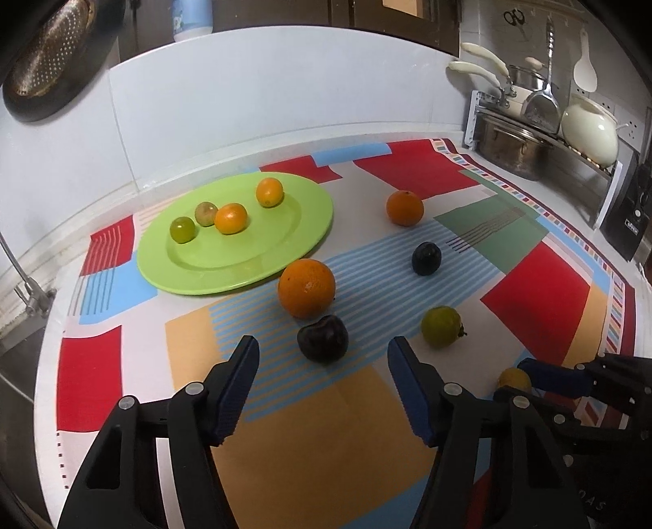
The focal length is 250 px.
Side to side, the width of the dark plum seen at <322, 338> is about 1.2 inches.
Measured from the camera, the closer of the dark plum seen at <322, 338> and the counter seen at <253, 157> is the dark plum.
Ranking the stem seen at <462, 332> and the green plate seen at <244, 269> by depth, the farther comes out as the green plate.
